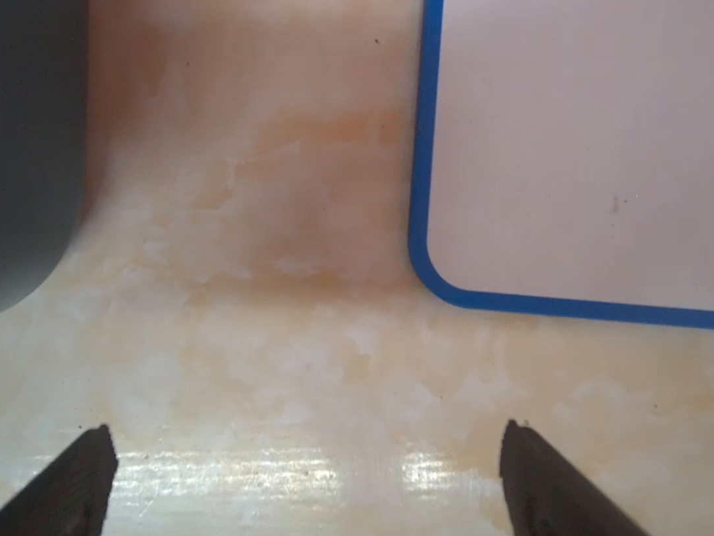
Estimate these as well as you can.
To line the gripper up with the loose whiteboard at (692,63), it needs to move 5.2 in to the right.
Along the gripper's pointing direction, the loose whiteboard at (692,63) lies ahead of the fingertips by 3.7 in.
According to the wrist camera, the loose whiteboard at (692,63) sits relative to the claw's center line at 2.5 in up.
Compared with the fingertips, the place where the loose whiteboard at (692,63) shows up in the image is higher.
